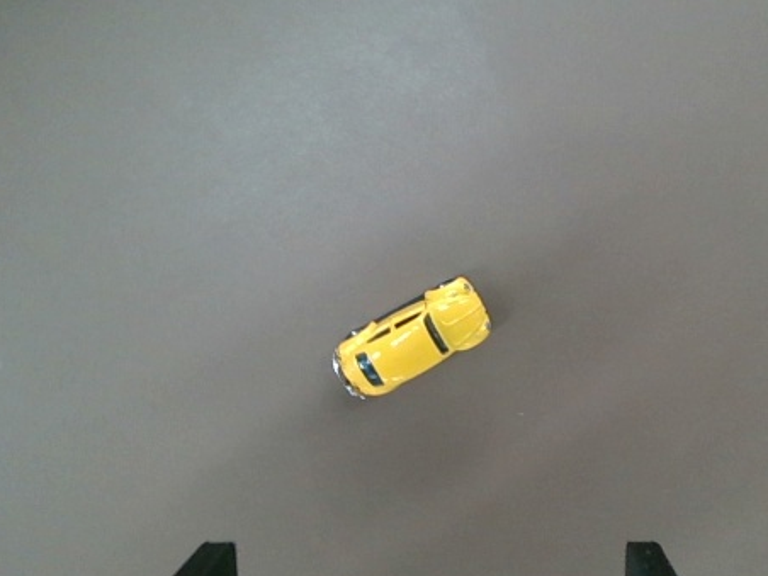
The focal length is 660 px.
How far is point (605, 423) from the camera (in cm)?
49.8
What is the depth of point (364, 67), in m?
0.428
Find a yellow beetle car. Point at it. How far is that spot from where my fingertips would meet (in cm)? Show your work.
Where the fingertips would meet: pixel (432, 553), depth ≈ 16.4 cm
Yellow beetle car: pixel (444, 321), depth ≈ 44.1 cm
Forward = object depth − fingertip depth = 44.1 − 16.4 = 27.7 cm
Right of the fingertips ≈ -1.0 cm
Down from the fingertips ≈ -5.1 cm
Distance = √(forward² + right² + down²) = √(27.7² + (-1.0)² + (-5.1)²) = 28.2 cm
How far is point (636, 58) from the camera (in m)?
0.449
